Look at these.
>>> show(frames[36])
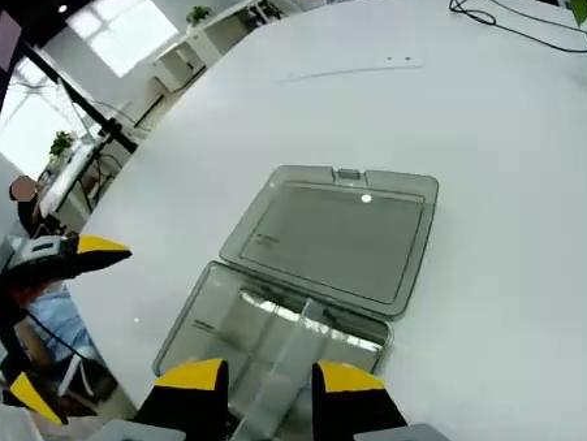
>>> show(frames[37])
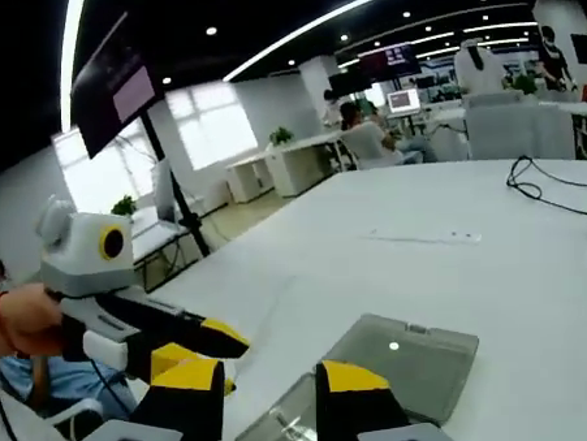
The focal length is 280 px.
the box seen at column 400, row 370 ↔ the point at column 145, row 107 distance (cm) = 87.0
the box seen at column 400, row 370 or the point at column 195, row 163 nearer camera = box seen at column 400, row 370
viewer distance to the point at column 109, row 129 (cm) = 81.1
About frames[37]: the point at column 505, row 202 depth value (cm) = 52.5
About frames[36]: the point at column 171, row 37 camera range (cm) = 413.5
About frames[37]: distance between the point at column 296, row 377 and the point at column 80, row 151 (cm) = 527.6
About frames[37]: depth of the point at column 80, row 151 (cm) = 370.4
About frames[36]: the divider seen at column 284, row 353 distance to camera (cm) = 14.8
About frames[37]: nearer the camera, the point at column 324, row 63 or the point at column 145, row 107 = point at column 145, row 107
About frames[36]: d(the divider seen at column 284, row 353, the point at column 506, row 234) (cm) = 19.1
